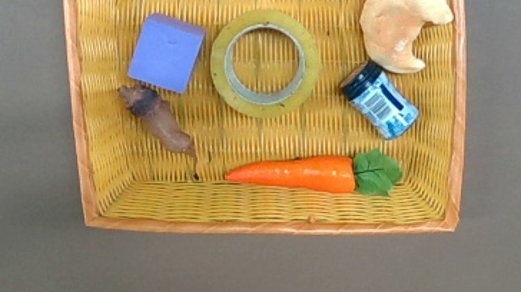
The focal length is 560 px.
What would the small jar measure tip to tip?
1: 352 millimeters 2: 734 millimeters 3: 81 millimeters 4: 169 millimeters
3
How wide is the small jar, for grasping purposes?
1: 44 millimeters 2: 85 millimeters 3: 22 millimeters 4: 165 millimeters
1
Work out how far the small jar is from the camera's viewpoint.
1: 933 millimeters 2: 580 millimeters
2
